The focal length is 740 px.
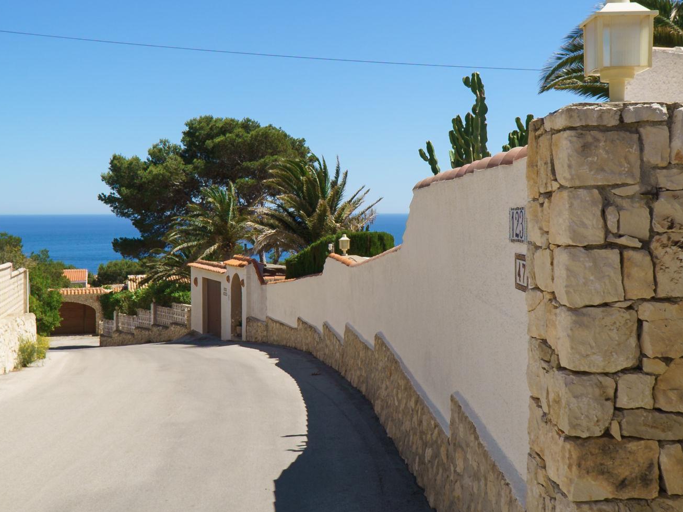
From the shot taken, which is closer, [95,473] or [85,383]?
[95,473]

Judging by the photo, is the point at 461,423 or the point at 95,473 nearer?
the point at 461,423

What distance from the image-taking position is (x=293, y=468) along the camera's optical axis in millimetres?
8841

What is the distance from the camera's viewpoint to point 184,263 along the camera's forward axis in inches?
1409

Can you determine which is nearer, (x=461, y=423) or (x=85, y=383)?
(x=461, y=423)

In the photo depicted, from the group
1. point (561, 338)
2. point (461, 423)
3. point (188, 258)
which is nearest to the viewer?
point (561, 338)

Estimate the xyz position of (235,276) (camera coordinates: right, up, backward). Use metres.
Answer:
(-3.88, -0.75, -27.37)

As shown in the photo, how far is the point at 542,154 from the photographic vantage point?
3767 mm

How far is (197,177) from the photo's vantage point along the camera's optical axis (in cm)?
4384

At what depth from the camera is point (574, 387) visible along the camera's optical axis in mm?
3531

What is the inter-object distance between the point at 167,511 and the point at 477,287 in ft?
12.5

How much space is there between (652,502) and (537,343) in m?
0.92

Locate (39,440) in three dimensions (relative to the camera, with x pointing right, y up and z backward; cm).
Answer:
(-403, -246, -1015)

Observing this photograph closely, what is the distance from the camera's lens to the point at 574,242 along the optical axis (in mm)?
3489

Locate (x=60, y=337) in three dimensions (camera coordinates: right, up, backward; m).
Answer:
(-18.06, -5.23, -48.41)

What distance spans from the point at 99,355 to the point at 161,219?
2379 centimetres

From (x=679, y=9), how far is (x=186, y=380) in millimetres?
12407

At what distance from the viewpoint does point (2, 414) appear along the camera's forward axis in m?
12.2

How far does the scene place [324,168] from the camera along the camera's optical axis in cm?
2688

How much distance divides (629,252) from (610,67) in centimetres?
95

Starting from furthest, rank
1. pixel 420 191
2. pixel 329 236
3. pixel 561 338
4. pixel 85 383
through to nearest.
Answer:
1. pixel 329 236
2. pixel 85 383
3. pixel 420 191
4. pixel 561 338

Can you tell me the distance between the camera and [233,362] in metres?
18.4

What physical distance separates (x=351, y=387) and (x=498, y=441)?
859 centimetres
